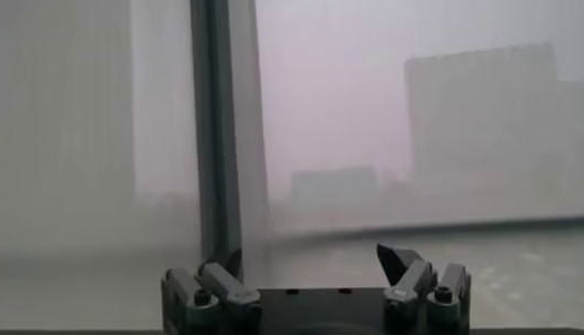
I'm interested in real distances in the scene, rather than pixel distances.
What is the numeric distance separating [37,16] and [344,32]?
782 millimetres

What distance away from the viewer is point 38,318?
0.910 metres

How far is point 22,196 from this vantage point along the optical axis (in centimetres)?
94.9

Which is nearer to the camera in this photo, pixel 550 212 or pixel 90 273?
pixel 550 212

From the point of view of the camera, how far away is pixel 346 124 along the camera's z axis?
856mm

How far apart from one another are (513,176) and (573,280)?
0.233 metres

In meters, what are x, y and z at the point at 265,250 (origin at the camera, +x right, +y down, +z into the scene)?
(-0.062, 0.197, 0.872)

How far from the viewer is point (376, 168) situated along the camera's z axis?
83.8 centimetres

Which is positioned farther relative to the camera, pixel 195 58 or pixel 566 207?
pixel 195 58

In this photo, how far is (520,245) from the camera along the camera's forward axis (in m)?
0.757

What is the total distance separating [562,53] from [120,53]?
1026 mm

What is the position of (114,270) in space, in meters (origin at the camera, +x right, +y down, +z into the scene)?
(-0.441, 0.256, 0.907)

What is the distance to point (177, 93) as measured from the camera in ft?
3.036

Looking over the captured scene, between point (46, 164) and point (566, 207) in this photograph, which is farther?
point (46, 164)

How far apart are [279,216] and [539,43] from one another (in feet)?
2.255

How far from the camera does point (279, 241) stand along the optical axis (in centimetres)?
87.0

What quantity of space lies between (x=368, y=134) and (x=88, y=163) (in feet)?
2.329

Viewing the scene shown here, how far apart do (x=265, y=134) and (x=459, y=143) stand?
0.442 m

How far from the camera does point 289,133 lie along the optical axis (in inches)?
34.75

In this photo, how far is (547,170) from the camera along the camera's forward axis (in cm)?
75.6

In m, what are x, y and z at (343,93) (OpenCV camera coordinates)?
(0.121, -0.173, 0.857)
